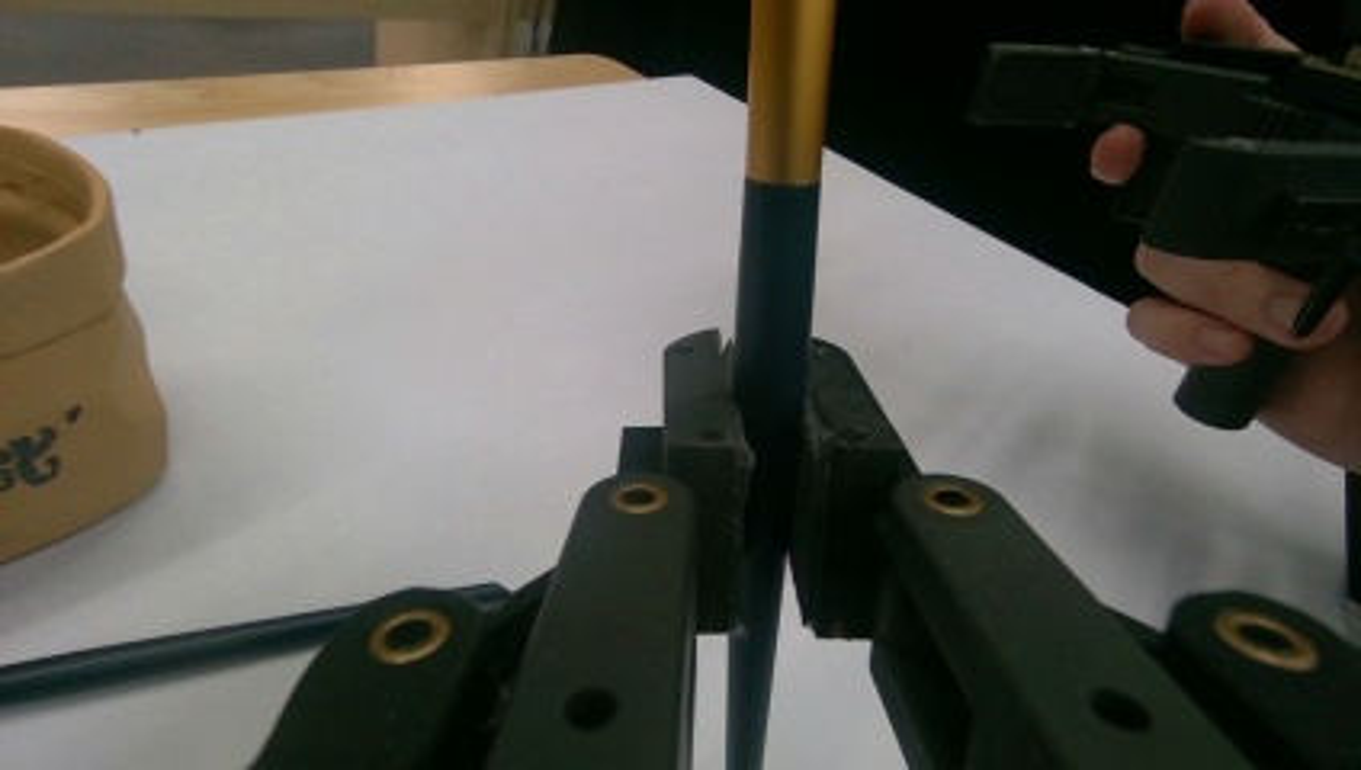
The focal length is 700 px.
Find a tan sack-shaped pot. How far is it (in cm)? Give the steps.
Pixel: (81, 409)
Edges: (83, 162), (83, 527)
Size in the image = 527 − 162 = 365 px
Real size ≈ 8.4 cm
Depth = focal length × real size / size in the image = 700 × 8.4 / 365 = 16.1 cm
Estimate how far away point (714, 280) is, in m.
0.336
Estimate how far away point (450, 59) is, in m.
1.834
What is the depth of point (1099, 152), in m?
0.223
